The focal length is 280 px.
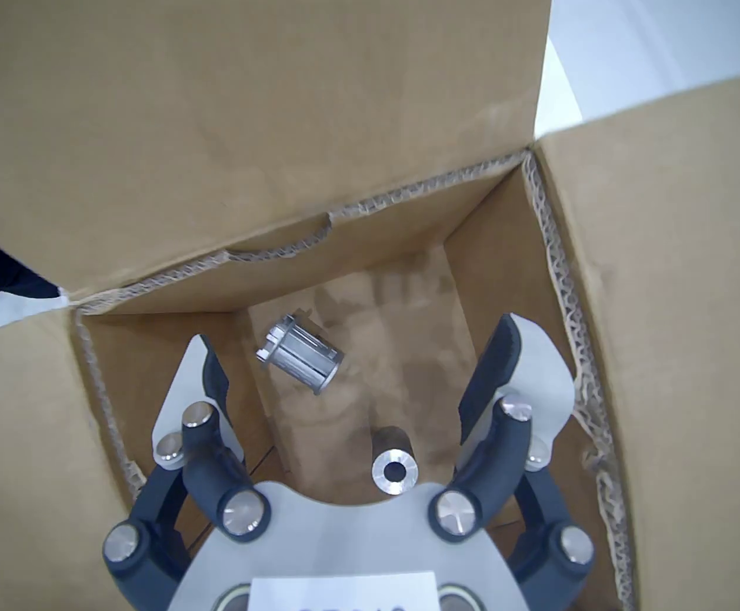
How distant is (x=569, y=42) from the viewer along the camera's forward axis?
282 mm

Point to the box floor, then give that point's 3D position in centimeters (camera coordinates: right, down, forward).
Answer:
(407, 361), at (3.6, 5.7, 27.4)

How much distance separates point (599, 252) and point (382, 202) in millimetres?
92

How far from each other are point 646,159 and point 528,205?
0.046 metres

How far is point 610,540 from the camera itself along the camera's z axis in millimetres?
119

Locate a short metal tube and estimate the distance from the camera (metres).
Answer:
(395, 462), 0.232 metres

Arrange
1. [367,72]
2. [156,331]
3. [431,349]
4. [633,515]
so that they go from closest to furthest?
[367,72] < [633,515] < [156,331] < [431,349]

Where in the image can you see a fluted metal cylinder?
(302, 354)

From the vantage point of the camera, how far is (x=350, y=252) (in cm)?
19.4

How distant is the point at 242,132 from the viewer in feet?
0.306

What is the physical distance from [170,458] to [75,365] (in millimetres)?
113

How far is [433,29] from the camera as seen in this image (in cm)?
8.0

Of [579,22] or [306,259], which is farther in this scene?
[579,22]

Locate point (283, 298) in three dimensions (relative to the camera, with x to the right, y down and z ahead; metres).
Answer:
(-0.084, -0.004, 0.277)

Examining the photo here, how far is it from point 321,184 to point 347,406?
221 mm

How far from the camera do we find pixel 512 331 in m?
0.087

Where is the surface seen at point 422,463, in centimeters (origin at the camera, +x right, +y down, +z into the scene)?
(5.1, 15.6, 27.6)

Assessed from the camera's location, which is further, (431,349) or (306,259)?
(431,349)

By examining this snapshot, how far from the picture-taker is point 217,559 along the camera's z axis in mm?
49

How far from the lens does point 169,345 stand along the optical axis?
0.628ft
